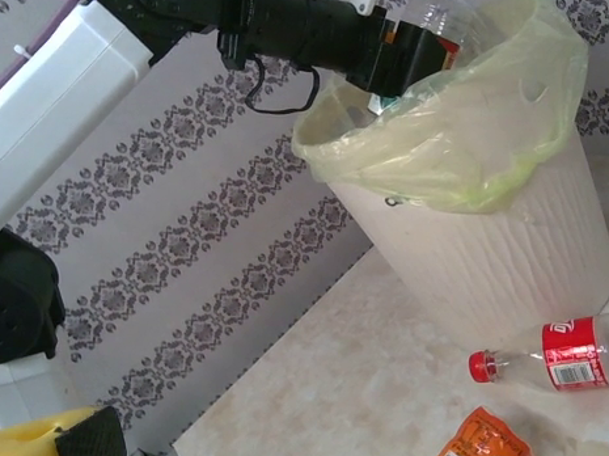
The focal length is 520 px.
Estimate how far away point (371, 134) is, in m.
0.400
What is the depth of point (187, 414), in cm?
82.4
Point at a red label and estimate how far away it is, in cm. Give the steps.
Position in the image: (569, 343)
Edge pixels: (567, 323), (580, 388)
Span in pixels = sqrt((580 - 567)**2 + (388 - 323)**2) = 66 px
Physical span ~ 5.8 cm
Distance = focal length * physical span / span in pixels = 520 * 5.8 / 66 = 45.7 cm
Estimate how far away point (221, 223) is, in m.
0.823
